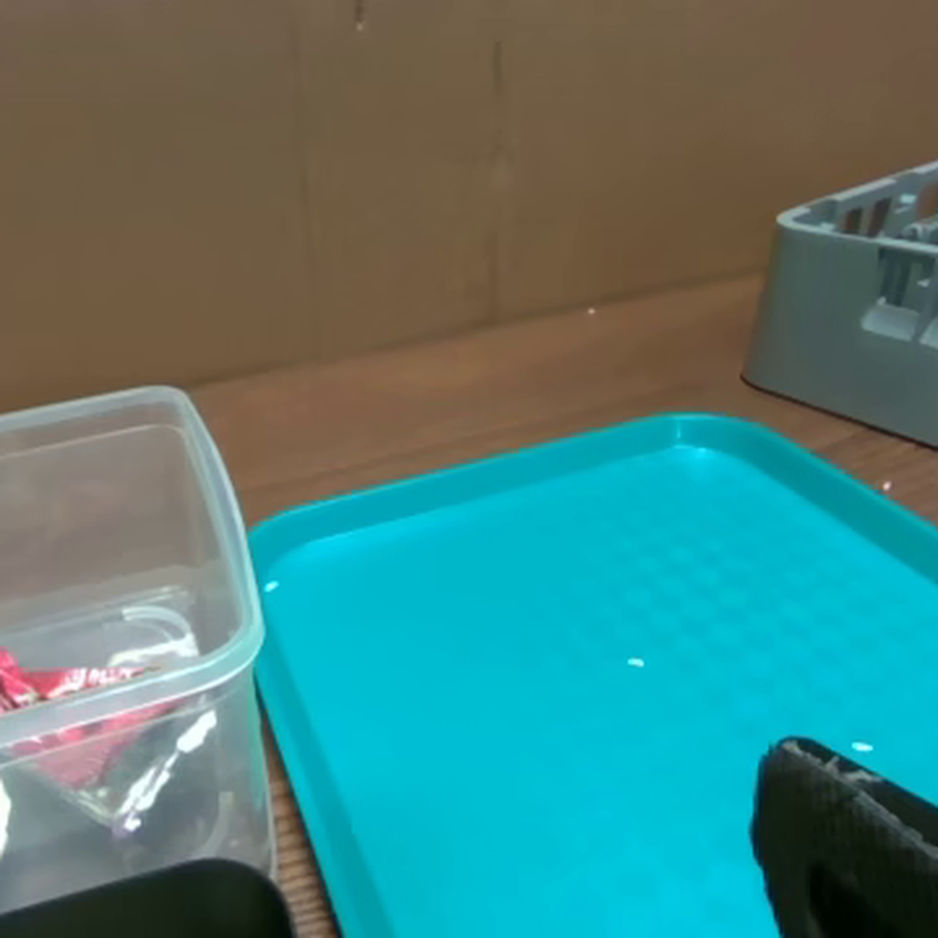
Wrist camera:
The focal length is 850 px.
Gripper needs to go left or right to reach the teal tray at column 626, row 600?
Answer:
right
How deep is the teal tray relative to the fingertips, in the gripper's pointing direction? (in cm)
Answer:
23.8
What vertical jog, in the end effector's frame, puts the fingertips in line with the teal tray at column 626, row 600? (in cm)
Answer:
14.1 down
